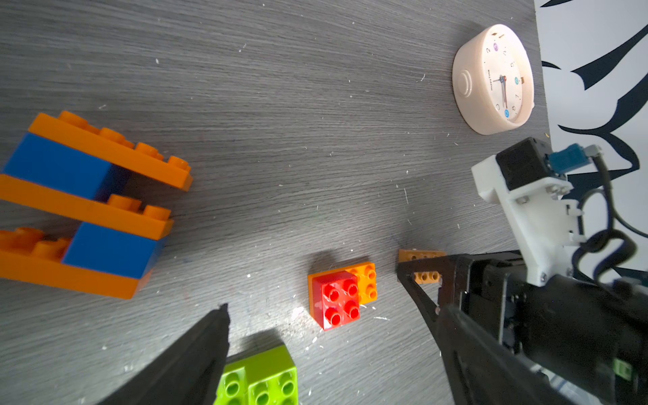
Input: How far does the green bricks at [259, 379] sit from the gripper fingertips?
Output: 87 millimeters from the fingertips.
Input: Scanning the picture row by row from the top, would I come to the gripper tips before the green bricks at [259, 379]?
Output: Yes.
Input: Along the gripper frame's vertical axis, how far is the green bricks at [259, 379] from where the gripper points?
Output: You'd move 74 millimeters down.
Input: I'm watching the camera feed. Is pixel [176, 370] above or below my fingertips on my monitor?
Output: In the photo, pixel [176, 370] is below the fingertips.
